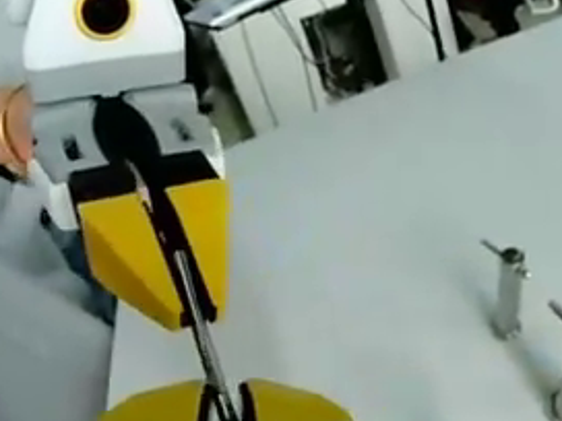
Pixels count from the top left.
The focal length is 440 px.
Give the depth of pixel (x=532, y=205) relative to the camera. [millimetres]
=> Along the camera's viewing axis, pixel (x=532, y=205) is 312 millimetres out.
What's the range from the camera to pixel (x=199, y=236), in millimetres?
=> The scene depth at pixel (x=199, y=236) is 142 millimetres.
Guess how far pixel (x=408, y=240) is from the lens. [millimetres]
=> From the viewpoint of this photo, pixel (x=408, y=240) is 334 millimetres away.
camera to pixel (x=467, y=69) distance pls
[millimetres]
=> The distance between the lens and pixel (x=467, y=69) is 553 millimetres.
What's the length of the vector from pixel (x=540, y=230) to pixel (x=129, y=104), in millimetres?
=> The segment joining pixel (x=540, y=230) and pixel (x=129, y=104) has a length of 291 millimetres.
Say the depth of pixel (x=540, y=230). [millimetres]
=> The camera sees pixel (x=540, y=230) at a depth of 289 millimetres.
